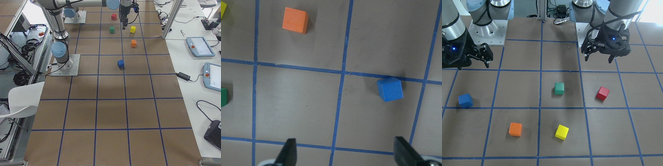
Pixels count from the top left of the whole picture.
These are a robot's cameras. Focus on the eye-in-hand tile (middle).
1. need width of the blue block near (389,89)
around 66mm
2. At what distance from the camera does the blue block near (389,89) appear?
around 414mm
